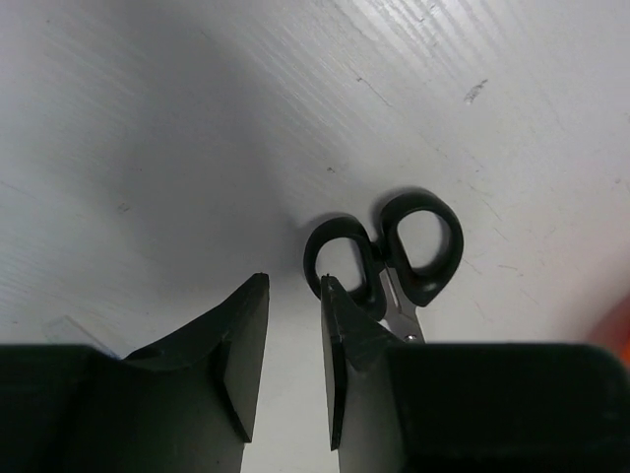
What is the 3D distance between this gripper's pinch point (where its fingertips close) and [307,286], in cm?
2.3

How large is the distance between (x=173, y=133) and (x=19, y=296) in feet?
0.338

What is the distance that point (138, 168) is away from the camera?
12.9 centimetres

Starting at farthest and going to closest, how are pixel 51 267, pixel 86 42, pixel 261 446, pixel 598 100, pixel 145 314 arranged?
1. pixel 261 446
2. pixel 145 314
3. pixel 51 267
4. pixel 598 100
5. pixel 86 42

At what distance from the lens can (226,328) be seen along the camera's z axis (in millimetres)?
91

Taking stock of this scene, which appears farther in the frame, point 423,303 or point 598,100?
point 423,303

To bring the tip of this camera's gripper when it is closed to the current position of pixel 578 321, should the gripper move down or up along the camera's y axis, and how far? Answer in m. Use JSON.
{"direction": "down", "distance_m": 0.028}

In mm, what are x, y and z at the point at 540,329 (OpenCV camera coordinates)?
(129, 49, 211)

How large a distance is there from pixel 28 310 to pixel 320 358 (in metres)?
0.138

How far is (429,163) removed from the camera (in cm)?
13.9

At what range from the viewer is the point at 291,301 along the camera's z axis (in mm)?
177

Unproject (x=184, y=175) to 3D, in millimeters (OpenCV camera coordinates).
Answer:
(-42, -22, 133)

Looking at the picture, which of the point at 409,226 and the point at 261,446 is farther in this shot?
the point at 261,446

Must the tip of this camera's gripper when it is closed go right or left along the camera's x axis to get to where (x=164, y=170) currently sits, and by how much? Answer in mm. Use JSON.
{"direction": "left", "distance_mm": 43}

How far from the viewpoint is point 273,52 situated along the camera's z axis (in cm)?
11.2

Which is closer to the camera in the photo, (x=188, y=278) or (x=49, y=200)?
(x=49, y=200)

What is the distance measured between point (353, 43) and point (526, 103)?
0.063 meters

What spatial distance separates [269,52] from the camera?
11.1 centimetres

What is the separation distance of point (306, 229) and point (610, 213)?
5.13 inches

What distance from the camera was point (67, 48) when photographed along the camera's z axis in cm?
10.6

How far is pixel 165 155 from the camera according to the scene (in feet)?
0.418

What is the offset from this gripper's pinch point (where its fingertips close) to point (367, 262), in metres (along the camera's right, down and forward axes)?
(0.030, -0.008, 0.011)

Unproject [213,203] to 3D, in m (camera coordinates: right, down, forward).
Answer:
(-0.034, -0.013, 0.141)

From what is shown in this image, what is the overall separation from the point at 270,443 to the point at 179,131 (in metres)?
0.226

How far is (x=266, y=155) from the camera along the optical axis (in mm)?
131

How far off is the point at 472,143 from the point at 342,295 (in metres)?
0.072

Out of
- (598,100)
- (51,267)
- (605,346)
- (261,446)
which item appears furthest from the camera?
(261,446)
